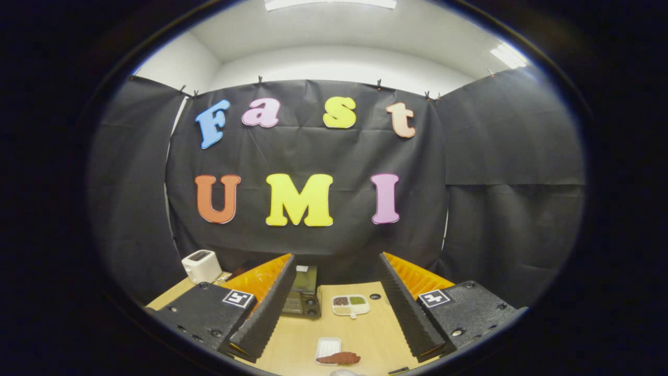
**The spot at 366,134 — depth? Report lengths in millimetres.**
That's 884 mm.

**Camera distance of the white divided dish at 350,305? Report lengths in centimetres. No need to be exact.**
The white divided dish at 350,305 sits about 56 cm away.

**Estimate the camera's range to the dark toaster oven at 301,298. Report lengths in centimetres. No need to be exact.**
About 41 cm from the camera.

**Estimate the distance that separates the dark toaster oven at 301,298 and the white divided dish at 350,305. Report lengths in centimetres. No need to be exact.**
28 cm

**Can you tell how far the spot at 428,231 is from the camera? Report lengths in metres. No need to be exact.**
Around 0.86 m.

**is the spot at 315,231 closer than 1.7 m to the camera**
yes

